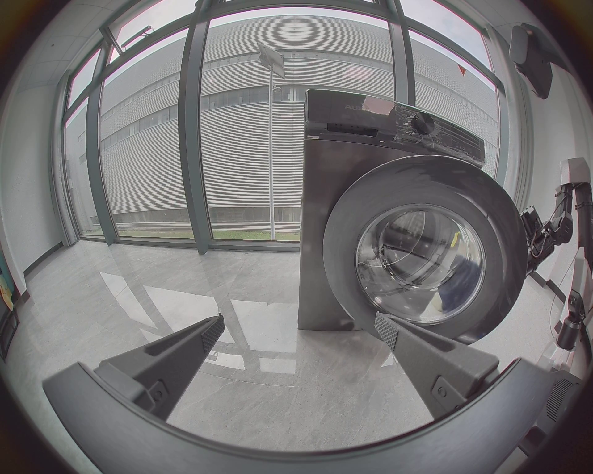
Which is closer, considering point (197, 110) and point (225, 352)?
point (225, 352)

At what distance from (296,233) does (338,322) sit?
785 mm

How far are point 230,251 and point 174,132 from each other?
106.5 centimetres

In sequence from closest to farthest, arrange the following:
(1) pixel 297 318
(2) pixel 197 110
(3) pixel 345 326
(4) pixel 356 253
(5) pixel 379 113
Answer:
1. (5) pixel 379 113
2. (4) pixel 356 253
3. (3) pixel 345 326
4. (1) pixel 297 318
5. (2) pixel 197 110

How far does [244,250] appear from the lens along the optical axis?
1267 millimetres

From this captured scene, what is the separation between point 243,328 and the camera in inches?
25.49

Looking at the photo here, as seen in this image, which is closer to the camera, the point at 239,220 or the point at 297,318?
the point at 297,318

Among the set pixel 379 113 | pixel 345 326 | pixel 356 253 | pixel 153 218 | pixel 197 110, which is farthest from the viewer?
pixel 153 218

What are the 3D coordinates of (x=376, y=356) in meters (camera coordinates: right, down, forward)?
(0.328, 0.489, 0.514)

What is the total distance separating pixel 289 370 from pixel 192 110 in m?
1.565

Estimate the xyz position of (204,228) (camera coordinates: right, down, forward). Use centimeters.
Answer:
(-73.7, -6.9, 119.6)

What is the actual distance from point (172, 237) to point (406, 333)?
1.763 m

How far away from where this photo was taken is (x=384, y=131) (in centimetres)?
29.9

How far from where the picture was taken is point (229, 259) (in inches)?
45.48

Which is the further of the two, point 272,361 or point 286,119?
point 286,119

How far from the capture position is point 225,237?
1307 millimetres

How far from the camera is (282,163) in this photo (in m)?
1.042

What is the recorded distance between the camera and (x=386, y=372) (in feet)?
1.466

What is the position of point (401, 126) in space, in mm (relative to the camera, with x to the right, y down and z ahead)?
(249, -262, 289)

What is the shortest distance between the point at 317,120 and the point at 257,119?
86.5 cm

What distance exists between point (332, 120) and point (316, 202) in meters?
0.196

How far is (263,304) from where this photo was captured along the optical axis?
2.580 ft

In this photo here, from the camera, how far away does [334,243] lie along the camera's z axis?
409 mm
